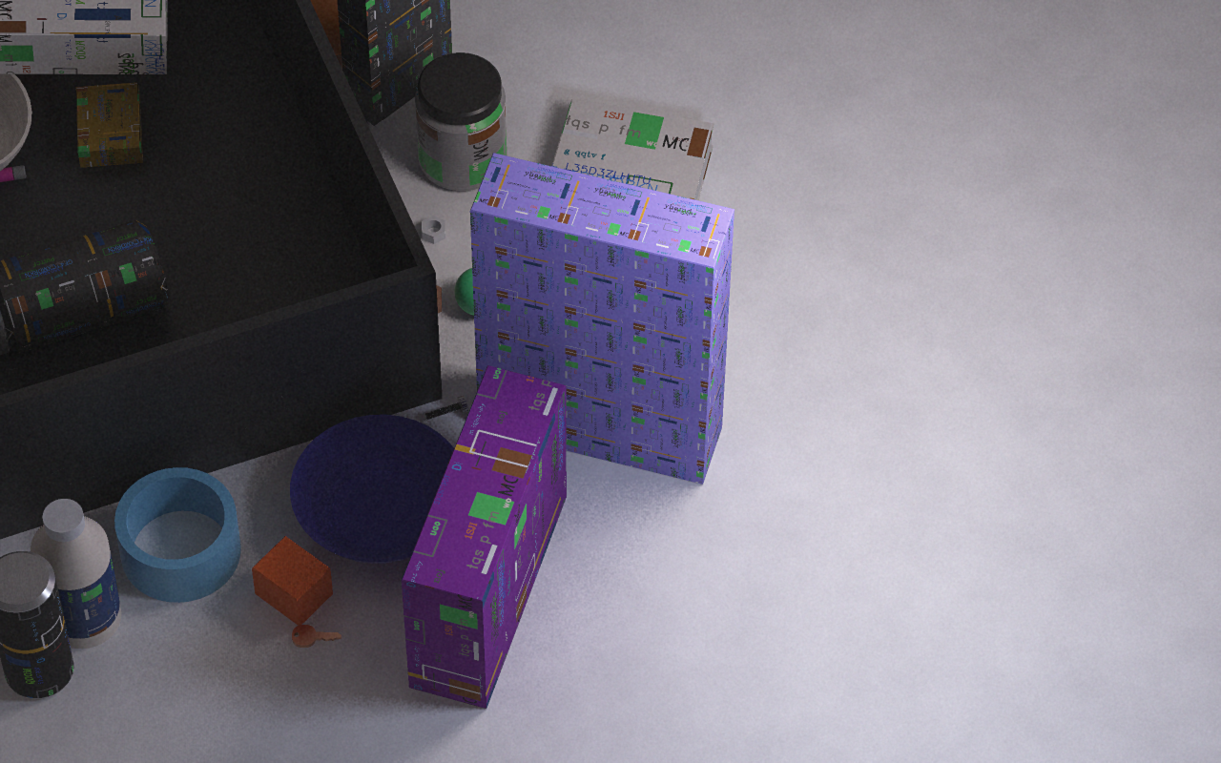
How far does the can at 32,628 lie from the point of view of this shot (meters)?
2.76
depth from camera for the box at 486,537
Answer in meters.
2.75
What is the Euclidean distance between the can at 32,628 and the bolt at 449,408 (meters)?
0.41
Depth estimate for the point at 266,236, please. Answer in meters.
3.10
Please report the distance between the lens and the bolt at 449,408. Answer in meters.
2.99
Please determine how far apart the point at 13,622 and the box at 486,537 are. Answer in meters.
0.35
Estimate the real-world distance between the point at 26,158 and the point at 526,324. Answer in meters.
0.54
